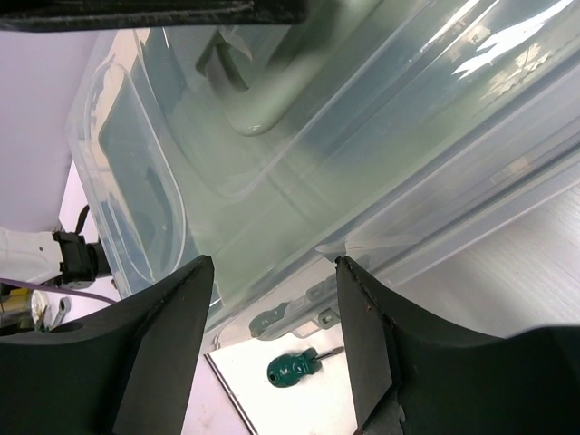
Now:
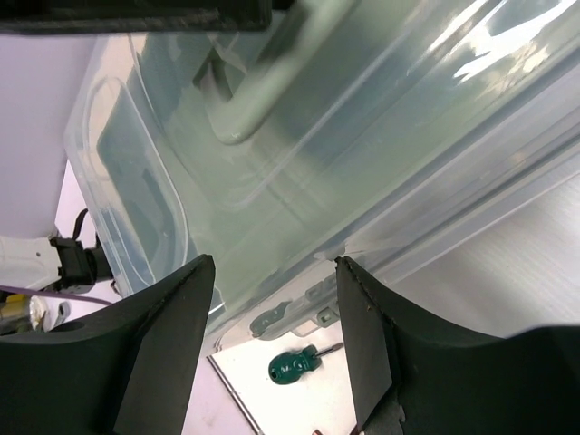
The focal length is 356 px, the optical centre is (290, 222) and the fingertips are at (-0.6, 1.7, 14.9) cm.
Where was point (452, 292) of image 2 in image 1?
[456, 298]
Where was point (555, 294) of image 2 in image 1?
[566, 301]
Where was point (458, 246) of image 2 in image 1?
[466, 247]
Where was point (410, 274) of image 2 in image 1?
[413, 276]
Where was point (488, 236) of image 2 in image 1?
[496, 239]
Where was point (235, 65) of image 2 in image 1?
[240, 48]
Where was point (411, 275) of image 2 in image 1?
[415, 278]
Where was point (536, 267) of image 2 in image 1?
[546, 274]
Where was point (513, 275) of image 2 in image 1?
[522, 282]
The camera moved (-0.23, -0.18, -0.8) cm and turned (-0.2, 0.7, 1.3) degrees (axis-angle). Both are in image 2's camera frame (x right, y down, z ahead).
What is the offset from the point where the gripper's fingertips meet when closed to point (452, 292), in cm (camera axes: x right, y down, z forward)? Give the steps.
Match in image 1: (456, 298)
Lens distortion: small
Without the rotation = (456, 298) rotated by (0.2, -0.7, -1.3) degrees = (452, 293)
Shift in y = 293 - 292 = 1 px, too small to triangulate
Depth by eye ~ 29.9 cm
Right of the camera ~ 13.8 cm
Down from the camera ~ 5.9 cm
Offset = (right, down, depth) - fingertips = (13.8, 5.9, 29.9) - (-0.6, 1.7, 14.9) = (14.4, 4.2, 15.0) cm
Would closing now pinch that exact spot? no
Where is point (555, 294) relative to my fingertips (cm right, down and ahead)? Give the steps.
Match in image 1: (566, 301)
Lens distortion: small
Without the rotation = (566, 301) rotated by (0.2, -0.7, -1.3) degrees = (561, 293)
Shift in x = 561 - 555 = 6 px, too small to triangulate
Depth by eye ~ 25.4 cm
Right of the camera ~ 19.2 cm
Down from the camera ~ 5.1 cm
Offset = (right, down, depth) - fingertips = (19.2, 5.1, 25.4) - (-0.6, 1.7, 14.9) = (19.8, 3.4, 10.5) cm
Would closing now pinch that exact spot? no
